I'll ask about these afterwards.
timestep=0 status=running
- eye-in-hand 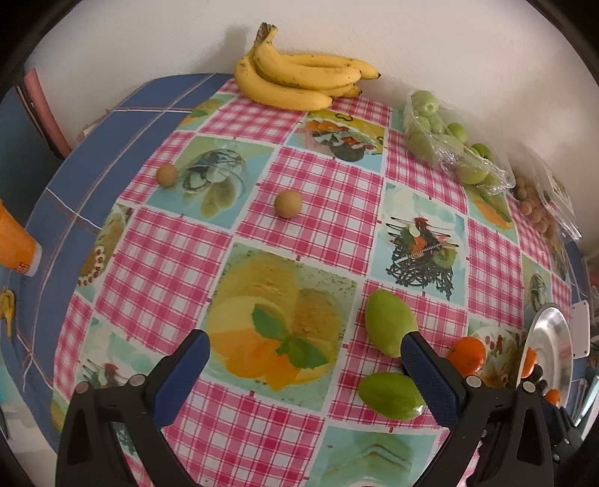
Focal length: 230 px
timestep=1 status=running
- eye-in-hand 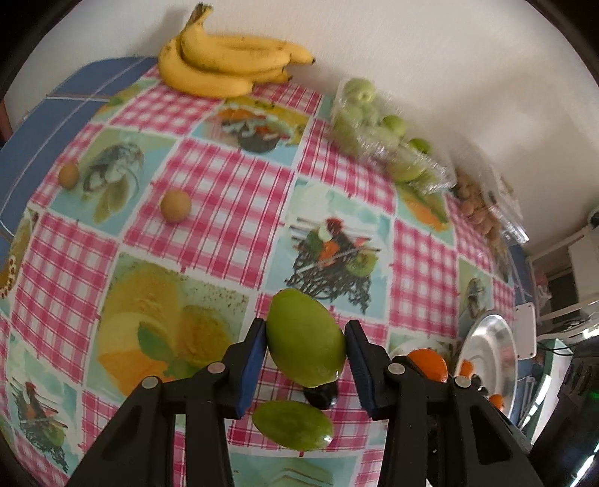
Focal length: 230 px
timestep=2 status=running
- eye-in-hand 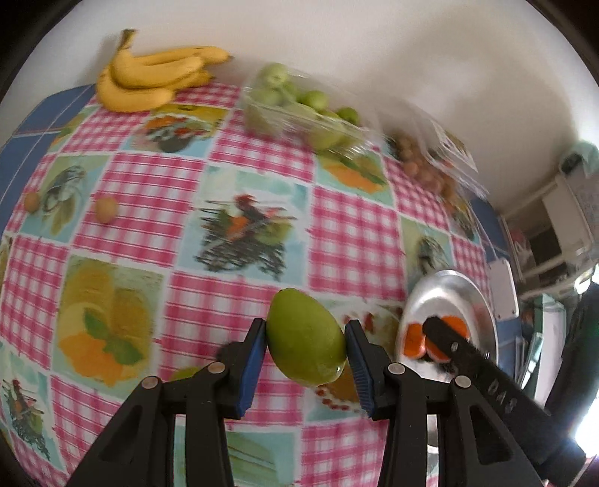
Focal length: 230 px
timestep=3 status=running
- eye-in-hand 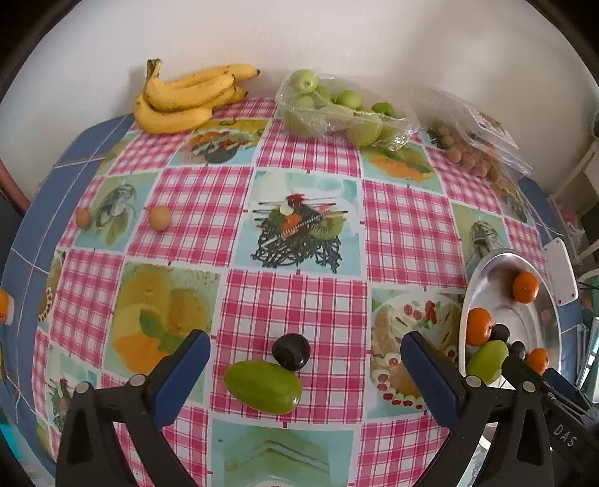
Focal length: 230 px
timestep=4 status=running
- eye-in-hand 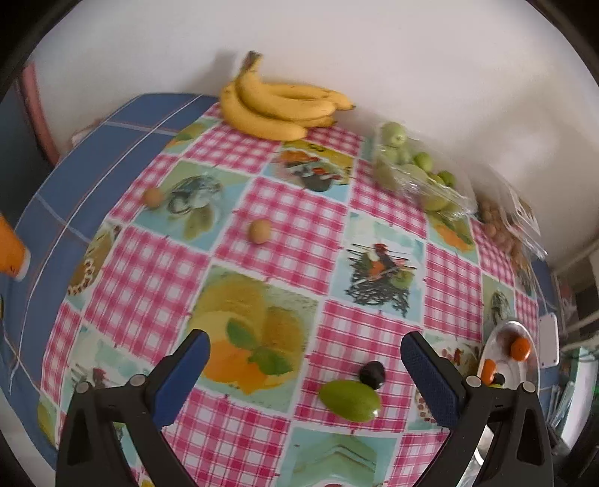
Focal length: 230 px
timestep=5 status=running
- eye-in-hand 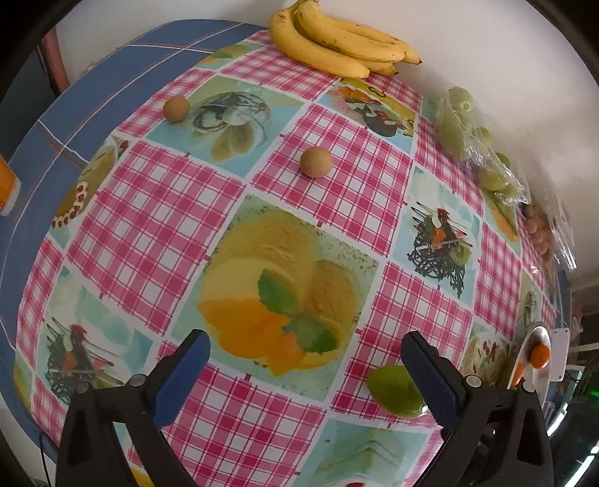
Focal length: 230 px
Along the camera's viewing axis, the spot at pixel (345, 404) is 14 centimeters out.
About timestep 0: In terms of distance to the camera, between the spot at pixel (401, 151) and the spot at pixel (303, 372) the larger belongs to the spot at pixel (401, 151).
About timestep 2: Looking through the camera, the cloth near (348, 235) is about 25 centimeters away.
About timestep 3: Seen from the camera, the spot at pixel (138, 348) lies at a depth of 16 centimeters.
